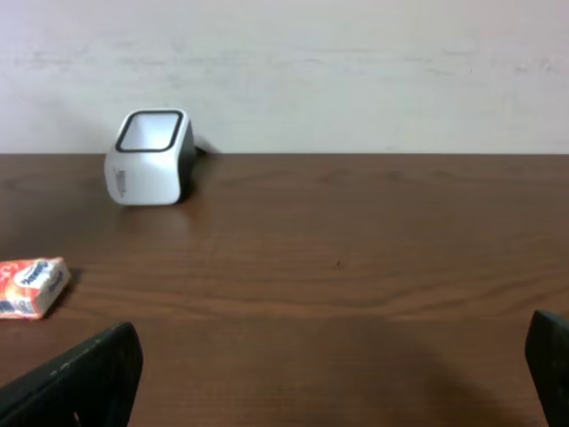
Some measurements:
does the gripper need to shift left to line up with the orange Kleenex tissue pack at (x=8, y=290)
yep

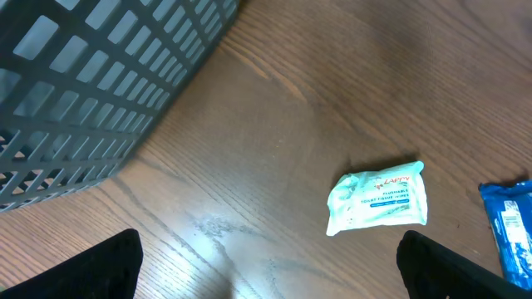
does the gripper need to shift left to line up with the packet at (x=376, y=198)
nope

